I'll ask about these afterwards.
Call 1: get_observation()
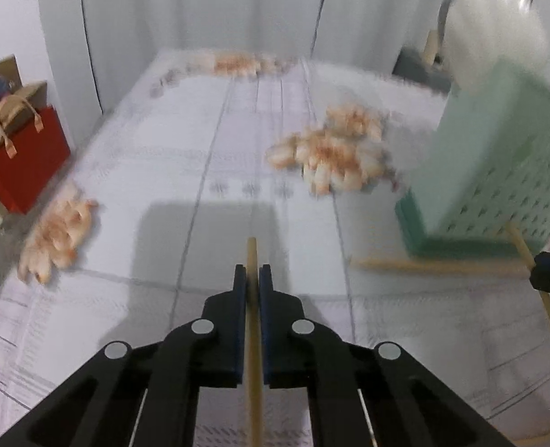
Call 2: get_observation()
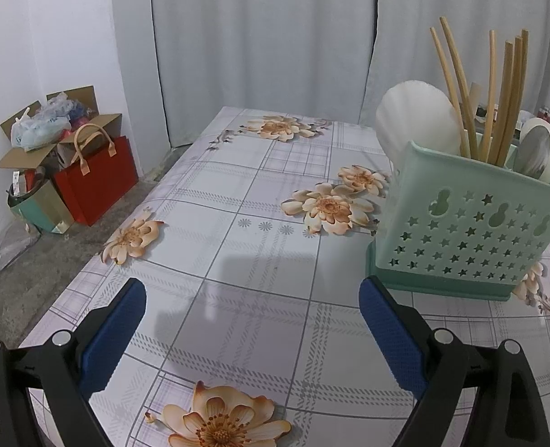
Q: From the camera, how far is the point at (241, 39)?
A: 1.001 metres.
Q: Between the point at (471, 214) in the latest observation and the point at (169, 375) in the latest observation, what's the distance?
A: 0.261 metres.
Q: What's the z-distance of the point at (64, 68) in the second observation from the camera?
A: 0.830 metres.
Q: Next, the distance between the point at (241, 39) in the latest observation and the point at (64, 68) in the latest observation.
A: 0.834 metres.
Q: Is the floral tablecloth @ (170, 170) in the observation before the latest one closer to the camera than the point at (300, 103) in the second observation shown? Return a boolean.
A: True
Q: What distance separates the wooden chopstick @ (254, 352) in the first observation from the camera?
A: 0.112 metres.
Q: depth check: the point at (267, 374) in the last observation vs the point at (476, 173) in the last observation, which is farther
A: The point at (267, 374) in the last observation.
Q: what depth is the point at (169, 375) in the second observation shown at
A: 0.181 metres.
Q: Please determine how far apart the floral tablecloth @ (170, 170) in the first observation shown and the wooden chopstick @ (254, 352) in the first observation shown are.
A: 0.161 metres.
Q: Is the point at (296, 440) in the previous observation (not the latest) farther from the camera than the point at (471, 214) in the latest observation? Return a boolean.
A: False
